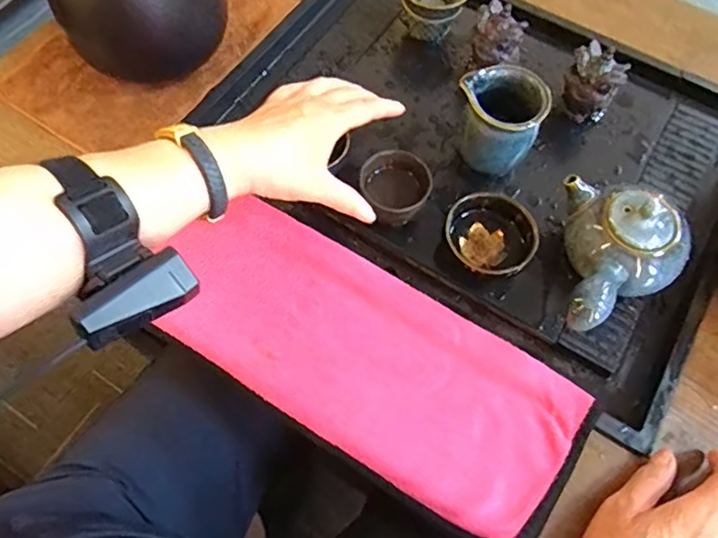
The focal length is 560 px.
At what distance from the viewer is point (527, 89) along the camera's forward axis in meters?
0.489

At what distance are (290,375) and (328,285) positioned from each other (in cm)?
8.0

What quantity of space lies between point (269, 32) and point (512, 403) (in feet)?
1.420

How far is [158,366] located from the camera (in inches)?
21.28

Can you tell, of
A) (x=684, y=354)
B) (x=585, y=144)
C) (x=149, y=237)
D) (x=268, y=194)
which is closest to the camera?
(x=149, y=237)

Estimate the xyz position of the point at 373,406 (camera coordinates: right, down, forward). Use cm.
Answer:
(1.1, 10.3, 41.7)

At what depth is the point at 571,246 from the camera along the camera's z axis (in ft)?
1.497

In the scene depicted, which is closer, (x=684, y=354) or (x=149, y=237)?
(x=149, y=237)

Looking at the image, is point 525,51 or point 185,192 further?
point 525,51

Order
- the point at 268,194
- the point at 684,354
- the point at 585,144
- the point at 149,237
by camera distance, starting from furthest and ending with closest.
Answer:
the point at 585,144, the point at 684,354, the point at 268,194, the point at 149,237

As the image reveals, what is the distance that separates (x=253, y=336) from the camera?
43.7 centimetres

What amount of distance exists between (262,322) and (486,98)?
279 millimetres

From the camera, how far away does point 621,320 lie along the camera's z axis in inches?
18.06

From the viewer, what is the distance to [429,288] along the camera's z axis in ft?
1.629

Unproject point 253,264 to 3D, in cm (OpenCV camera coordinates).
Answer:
(-8.7, -0.4, 46.0)

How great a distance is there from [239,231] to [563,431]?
0.299m

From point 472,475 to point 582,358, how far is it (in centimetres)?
14.2

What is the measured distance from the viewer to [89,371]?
952mm

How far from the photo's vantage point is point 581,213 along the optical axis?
45.4cm

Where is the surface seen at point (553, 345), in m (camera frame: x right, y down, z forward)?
(0.164, 0.065, 0.471)

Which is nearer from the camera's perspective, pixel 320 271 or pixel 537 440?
pixel 537 440

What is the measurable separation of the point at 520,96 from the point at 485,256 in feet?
0.481

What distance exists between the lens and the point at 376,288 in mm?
458
